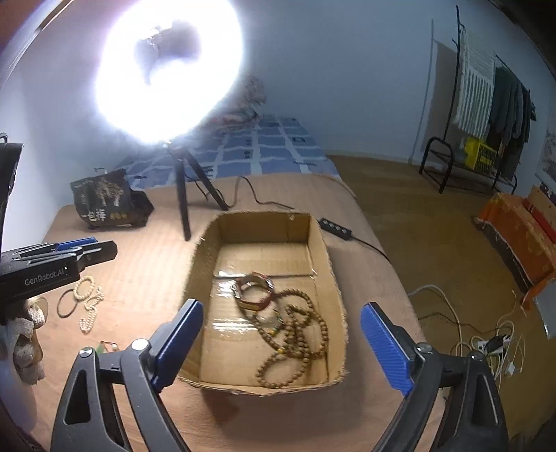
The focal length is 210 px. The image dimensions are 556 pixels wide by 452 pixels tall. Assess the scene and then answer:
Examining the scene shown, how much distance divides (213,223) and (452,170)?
2265 millimetres

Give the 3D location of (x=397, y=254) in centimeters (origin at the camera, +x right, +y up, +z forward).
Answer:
(51.4, -5.8, 83.9)

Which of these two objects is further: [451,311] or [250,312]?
[451,311]

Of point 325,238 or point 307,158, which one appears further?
point 307,158

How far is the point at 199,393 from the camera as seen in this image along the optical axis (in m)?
0.195

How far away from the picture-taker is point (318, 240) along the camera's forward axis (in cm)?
31.6

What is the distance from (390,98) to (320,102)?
2.031 ft

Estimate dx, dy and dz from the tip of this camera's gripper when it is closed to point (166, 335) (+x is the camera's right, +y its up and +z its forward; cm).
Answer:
(-5.0, -0.4, -5.3)

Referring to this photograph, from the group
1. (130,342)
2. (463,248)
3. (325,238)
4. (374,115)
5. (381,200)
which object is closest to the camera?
(130,342)

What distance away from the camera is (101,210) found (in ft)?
1.250

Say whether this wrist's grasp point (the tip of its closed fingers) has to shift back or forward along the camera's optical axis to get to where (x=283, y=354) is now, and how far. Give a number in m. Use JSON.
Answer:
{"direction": "forward", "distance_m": 0.100}

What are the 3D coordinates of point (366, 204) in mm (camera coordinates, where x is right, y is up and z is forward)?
(483, 206, 1126)

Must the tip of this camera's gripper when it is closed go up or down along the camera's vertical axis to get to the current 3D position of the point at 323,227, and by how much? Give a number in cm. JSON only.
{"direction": "up", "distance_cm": 6.3}

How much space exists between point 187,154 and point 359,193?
1.097 metres

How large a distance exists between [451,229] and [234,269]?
128.7cm

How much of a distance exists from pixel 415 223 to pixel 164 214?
1.159 meters

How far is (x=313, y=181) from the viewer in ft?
1.889

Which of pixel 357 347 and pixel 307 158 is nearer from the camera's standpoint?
pixel 357 347

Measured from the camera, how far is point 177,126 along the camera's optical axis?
0.302 m

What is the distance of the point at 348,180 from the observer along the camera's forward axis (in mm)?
1329

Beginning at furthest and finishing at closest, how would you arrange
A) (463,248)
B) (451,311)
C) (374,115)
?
(374,115) → (463,248) → (451,311)

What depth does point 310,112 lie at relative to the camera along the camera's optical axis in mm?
1411

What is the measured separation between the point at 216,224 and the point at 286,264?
13.3cm

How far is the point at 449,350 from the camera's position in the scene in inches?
18.93

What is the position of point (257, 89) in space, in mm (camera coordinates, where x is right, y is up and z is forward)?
(-117, 773, 883)

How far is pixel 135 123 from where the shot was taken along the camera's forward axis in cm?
27.5

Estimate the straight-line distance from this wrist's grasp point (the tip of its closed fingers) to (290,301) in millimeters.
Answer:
170
